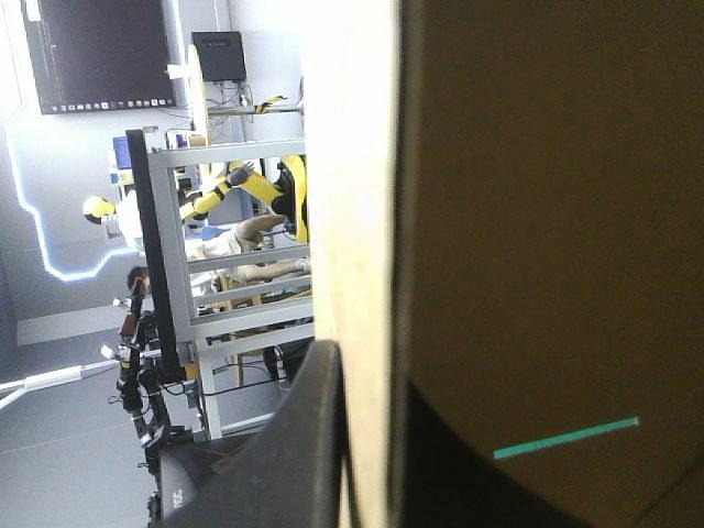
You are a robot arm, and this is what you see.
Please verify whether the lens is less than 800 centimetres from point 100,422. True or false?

True.

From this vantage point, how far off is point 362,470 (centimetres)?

9.3 centimetres.

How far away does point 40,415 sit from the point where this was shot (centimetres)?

337.2 centimetres.

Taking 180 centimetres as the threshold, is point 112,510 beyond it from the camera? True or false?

True.

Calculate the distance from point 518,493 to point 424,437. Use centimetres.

1.7 centimetres.

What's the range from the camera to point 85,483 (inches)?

113.5 inches.

